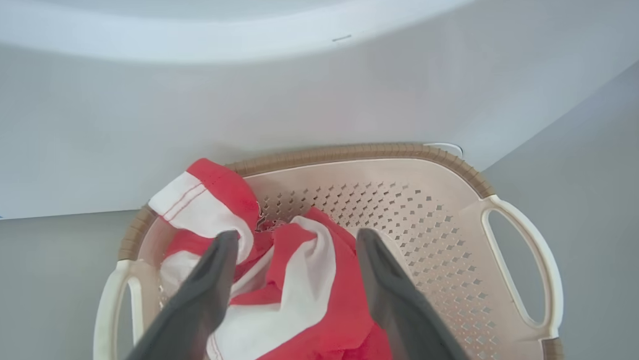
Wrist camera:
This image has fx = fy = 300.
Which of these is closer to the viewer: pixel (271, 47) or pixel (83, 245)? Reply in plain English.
It looks like pixel (271, 47) is nearer.
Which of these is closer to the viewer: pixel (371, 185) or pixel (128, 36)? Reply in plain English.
It looks like pixel (128, 36) is nearer.
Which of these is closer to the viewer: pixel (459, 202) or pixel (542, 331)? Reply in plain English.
It looks like pixel (542, 331) is nearer.
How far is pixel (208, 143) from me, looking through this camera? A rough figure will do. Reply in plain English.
Approximately 233 millimetres.
